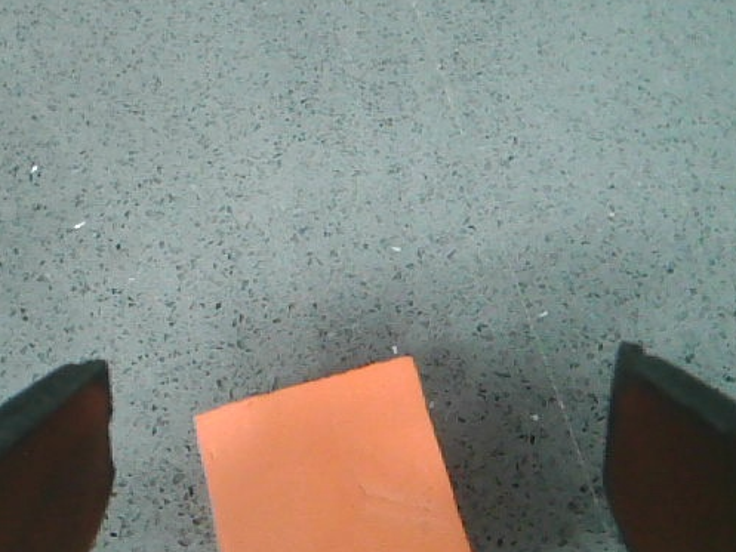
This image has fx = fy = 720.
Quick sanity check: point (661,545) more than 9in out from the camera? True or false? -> false
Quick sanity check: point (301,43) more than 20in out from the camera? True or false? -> false
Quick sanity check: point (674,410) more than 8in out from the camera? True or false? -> false
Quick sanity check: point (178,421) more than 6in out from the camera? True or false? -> true
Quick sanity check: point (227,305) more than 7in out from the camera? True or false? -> true
